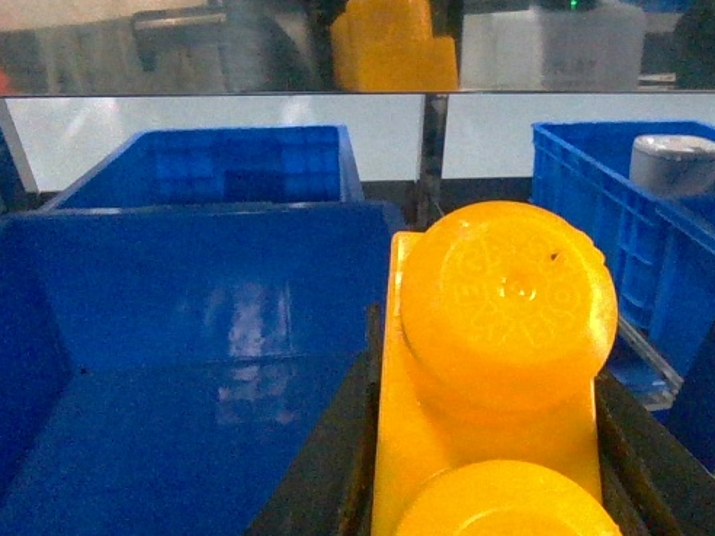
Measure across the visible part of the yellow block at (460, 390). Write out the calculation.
True size ≈ 3.0 cm
Opposite edges: (381, 390), (592, 390)
Size in pixels = 592 - 381 = 211 px
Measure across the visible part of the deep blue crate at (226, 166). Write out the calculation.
True size ≈ 32.9 cm
Opposite edges: (91, 170), (355, 163)
Size in pixels = √((355 - 91)² + (170 - 163)²) = 264 px
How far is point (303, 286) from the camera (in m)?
0.586
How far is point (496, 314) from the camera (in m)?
0.069
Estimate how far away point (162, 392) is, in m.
0.561
